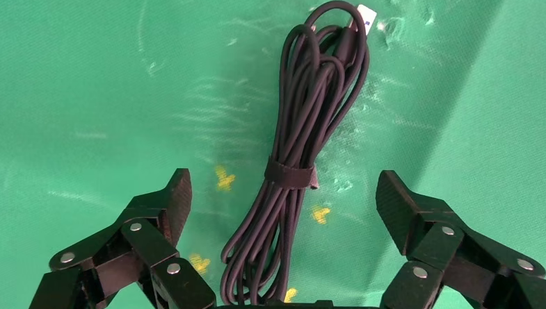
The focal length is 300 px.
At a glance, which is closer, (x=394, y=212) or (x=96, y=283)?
(x=96, y=283)

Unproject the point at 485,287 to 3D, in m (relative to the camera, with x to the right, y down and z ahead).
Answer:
(0.070, 0.044, 0.099)

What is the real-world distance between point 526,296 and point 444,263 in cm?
2.0

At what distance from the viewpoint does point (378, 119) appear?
0.175 m

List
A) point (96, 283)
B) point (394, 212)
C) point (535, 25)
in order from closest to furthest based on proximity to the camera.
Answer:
point (96, 283) < point (394, 212) < point (535, 25)

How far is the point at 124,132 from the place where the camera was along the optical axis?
6.99 inches

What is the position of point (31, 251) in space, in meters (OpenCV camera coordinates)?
(-0.157, 0.063, 0.191)

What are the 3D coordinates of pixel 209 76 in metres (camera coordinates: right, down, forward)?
(-0.036, -0.044, 0.171)

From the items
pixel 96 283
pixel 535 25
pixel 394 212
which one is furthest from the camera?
pixel 535 25

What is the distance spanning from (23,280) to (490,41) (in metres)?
0.322

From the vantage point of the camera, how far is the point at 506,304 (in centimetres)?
9.1

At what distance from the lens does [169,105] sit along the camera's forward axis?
0.572 feet

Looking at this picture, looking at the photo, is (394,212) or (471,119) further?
(471,119)

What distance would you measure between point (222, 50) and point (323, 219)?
0.380 feet

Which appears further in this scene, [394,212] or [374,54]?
[374,54]

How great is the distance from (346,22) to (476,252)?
12.5 centimetres

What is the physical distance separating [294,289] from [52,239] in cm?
16.0

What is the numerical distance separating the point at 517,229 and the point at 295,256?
0.452ft

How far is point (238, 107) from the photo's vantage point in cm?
17.4

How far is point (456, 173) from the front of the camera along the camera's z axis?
181mm

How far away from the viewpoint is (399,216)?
0.434 feet

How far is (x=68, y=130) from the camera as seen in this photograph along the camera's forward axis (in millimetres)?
177

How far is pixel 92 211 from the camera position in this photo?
0.186 meters
